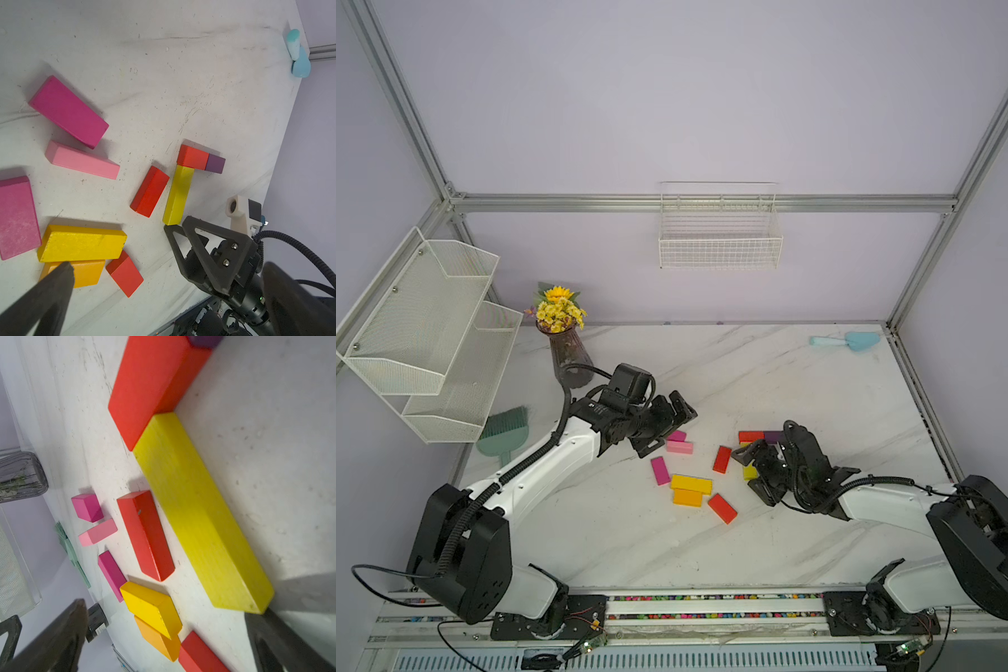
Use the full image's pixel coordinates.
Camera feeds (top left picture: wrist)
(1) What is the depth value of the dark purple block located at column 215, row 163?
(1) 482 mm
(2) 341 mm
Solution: (2) 341 mm
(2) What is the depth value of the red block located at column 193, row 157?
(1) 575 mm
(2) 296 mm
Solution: (2) 296 mm
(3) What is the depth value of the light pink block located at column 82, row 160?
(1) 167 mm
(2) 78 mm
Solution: (1) 167 mm
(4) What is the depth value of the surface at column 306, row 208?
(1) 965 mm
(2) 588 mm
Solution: (2) 588 mm
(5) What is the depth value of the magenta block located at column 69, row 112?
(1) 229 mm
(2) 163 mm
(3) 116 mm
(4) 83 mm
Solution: (2) 163 mm
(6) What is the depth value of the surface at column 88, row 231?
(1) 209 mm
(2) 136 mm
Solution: (1) 209 mm
